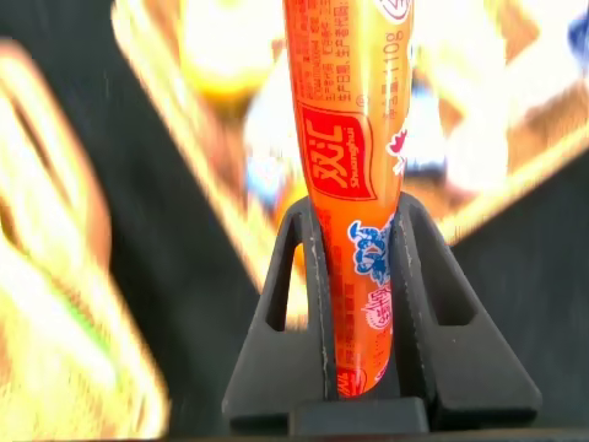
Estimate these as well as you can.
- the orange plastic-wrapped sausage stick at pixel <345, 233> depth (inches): 4.1
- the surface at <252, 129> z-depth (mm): 284
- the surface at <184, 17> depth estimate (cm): 28.5
